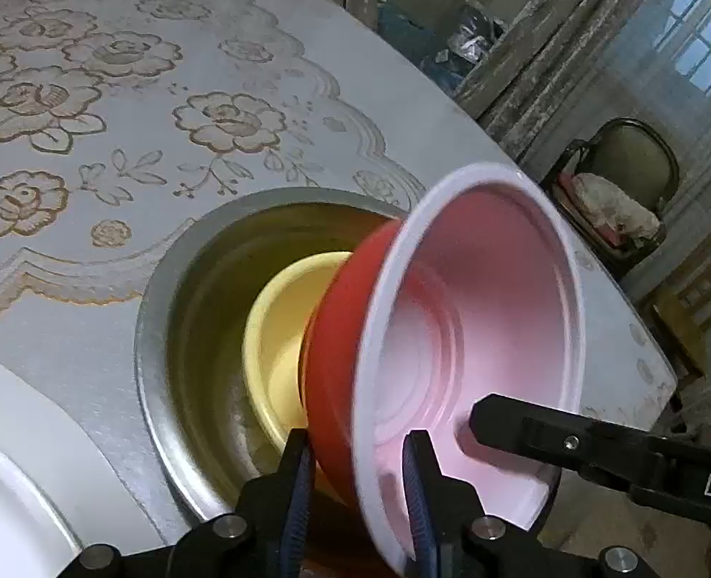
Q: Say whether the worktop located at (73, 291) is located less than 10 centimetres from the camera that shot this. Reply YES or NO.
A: NO
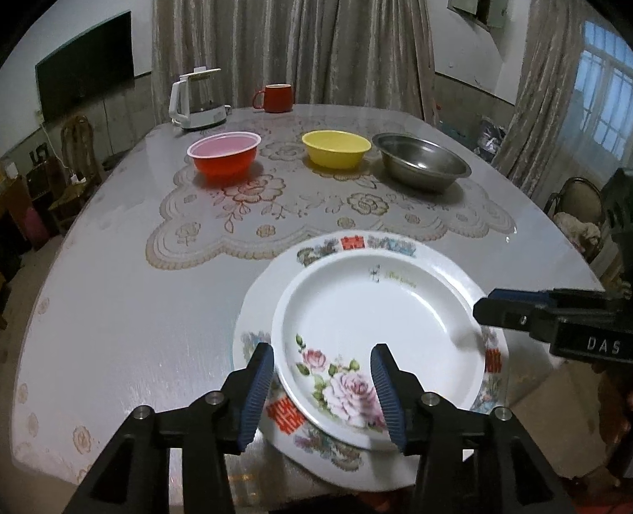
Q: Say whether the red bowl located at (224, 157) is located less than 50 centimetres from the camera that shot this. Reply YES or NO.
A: YES
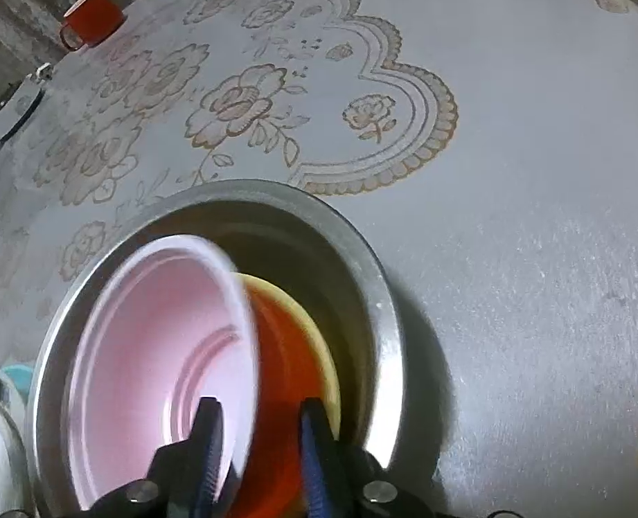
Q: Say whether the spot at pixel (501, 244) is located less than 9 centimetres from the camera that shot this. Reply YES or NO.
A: NO
